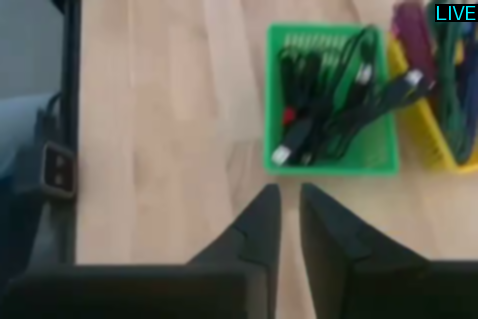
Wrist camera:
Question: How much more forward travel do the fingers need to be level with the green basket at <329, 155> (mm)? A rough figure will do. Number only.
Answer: 167

